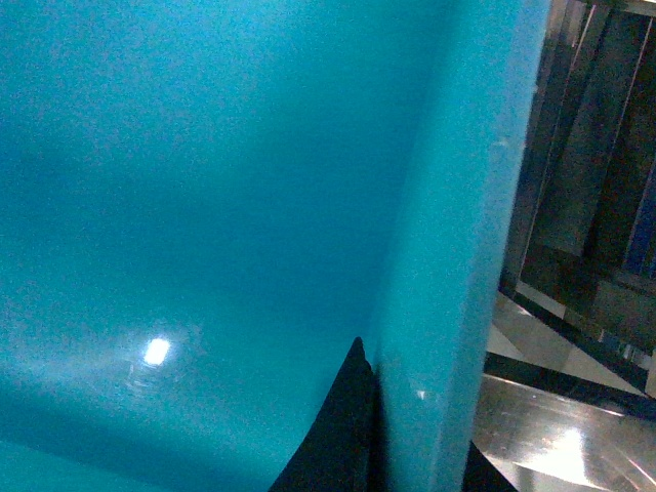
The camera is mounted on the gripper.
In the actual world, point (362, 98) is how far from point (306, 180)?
As the crow flies, point (362, 98) to point (306, 180) is 3.5 centimeters.
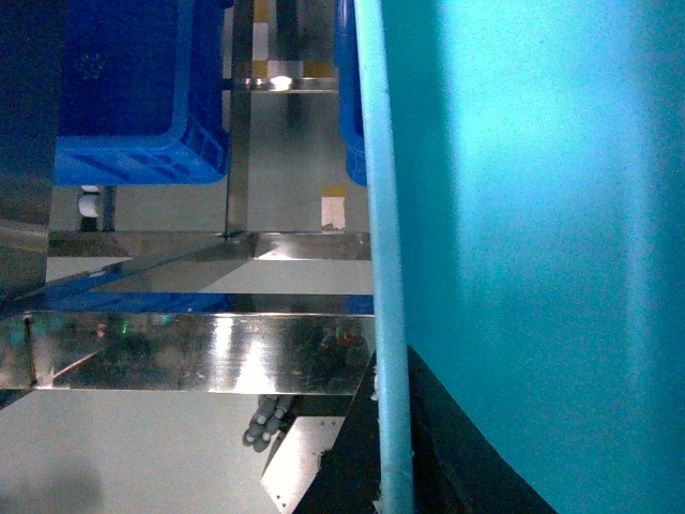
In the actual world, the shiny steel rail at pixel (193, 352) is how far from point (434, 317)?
As the crow flies, the shiny steel rail at pixel (193, 352) to point (434, 317) is 11.6 centimeters.
